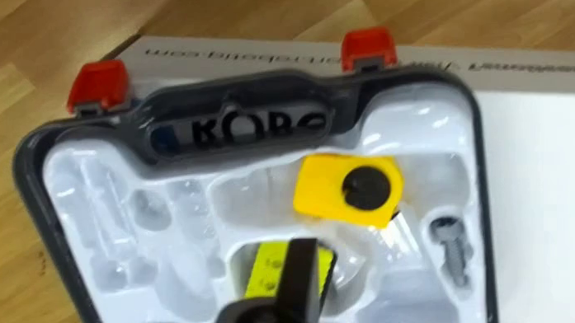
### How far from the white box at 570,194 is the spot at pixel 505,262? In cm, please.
7.2 cm

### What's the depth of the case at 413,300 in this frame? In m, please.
0.423 m

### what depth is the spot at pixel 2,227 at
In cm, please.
58.9 cm

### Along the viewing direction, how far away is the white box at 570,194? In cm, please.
39.6 cm

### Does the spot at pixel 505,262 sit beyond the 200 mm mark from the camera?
yes

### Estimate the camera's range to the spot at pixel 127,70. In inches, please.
15.4 in

